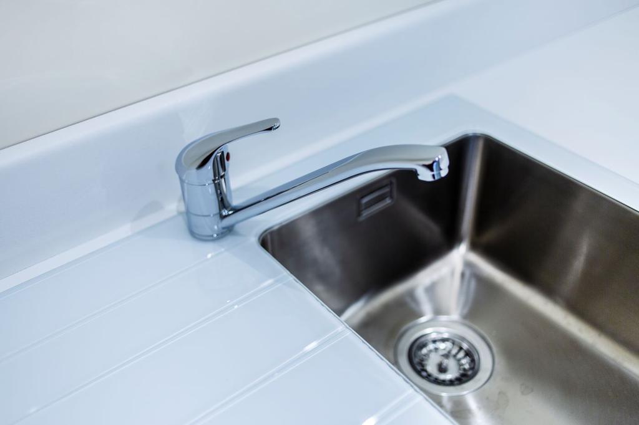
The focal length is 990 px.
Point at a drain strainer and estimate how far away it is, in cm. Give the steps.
Location: (444, 356)
Endpoints: (397, 344), (491, 369)
Size in the image = √((491 - 397)² + (369 - 344)²) = 97 px
Physical size ≈ 11.0 cm
Distance from the camera = focal length × physical size / size in the image = 990 × 11.0 / 97 = 112.3 cm
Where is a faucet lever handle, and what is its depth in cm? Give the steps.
Location: (219, 141)
Endpoints: (176, 164), (276, 118)
Size in the image = √((276 - 176)² + (164 - 118)²) = 110 px
Physical size ≈ 10.3 cm
Distance from the camera = focal length × physical size / size in the image = 990 × 10.3 / 110 = 92.7 cm
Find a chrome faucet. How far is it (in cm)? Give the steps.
Location: (217, 191)
Endpoints: (183, 189), (447, 156)
Size in the image = √((447 - 183)² + (189 - 156)²) = 266 px
Physical size ≈ 24.9 cm
Distance from the camera = focal length × physical size / size in the image = 990 × 24.9 / 266 = 92.7 cm
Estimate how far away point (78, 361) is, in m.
0.866
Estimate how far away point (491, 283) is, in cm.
118.1
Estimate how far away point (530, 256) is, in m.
1.153
